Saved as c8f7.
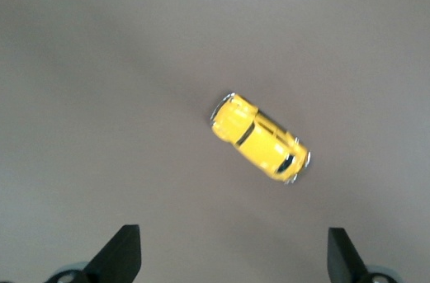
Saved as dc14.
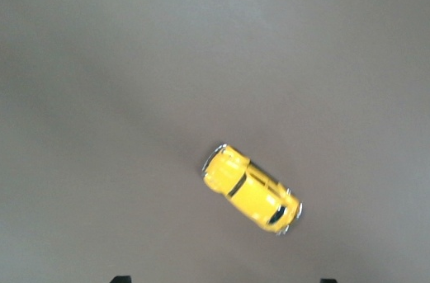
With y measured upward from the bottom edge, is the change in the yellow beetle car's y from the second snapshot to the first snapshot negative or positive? Positive
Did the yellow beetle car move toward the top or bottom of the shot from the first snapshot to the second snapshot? Bottom
